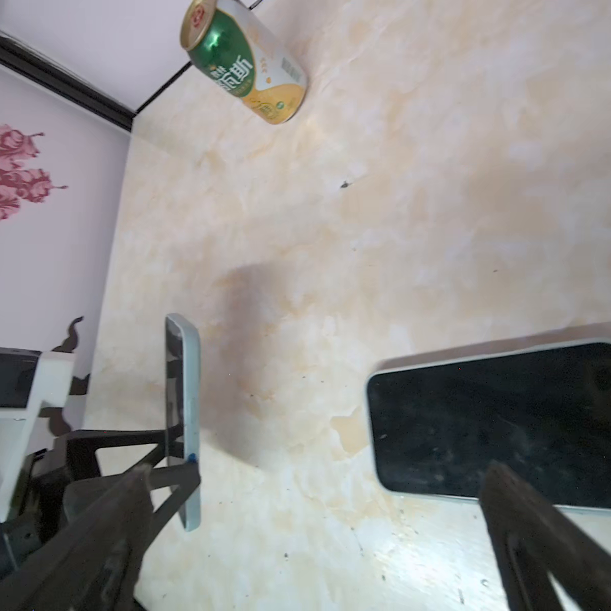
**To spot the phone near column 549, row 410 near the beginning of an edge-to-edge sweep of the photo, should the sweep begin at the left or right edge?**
right

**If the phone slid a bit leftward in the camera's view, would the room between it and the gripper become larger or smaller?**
smaller

